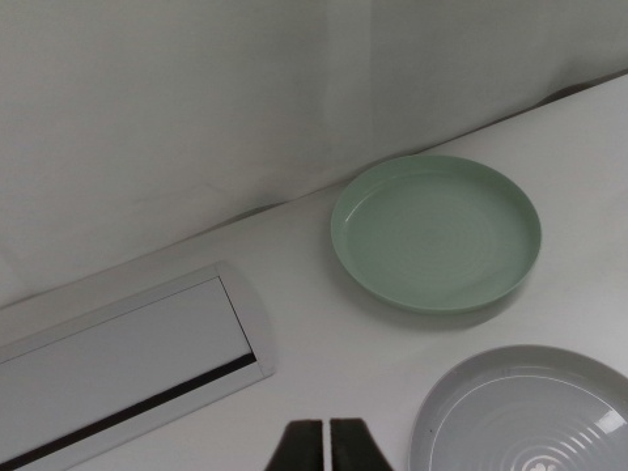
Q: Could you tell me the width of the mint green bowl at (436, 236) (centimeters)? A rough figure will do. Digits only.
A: 19
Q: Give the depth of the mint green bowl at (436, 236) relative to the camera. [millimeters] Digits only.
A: 548
